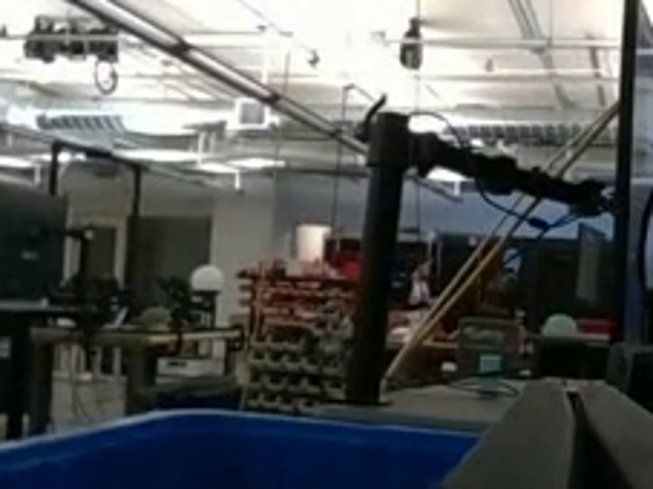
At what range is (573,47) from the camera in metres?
5.322

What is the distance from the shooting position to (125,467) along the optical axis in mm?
602

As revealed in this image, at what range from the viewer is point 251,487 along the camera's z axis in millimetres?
661

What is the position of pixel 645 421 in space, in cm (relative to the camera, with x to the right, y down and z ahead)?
(3.1, 1.7, 8.8)

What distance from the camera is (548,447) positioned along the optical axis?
8.3 centimetres

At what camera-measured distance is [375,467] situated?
0.628 metres

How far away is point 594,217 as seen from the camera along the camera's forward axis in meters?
1.392

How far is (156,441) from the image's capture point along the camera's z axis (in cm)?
63.3

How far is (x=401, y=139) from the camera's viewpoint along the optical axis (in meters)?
1.230

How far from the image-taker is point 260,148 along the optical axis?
229.89 inches
